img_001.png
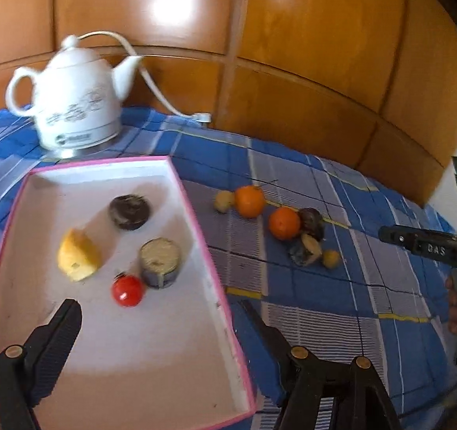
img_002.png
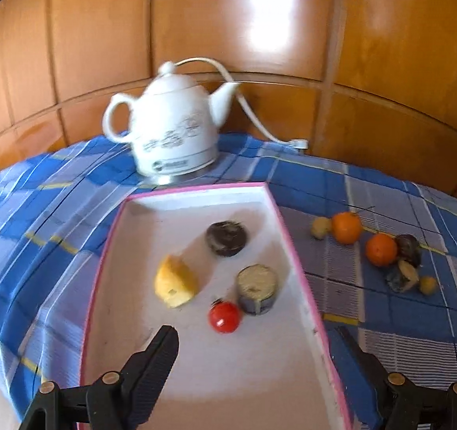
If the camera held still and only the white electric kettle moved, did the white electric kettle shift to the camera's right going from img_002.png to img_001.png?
no
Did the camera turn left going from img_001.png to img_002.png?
yes
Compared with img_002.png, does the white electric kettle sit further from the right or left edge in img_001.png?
right
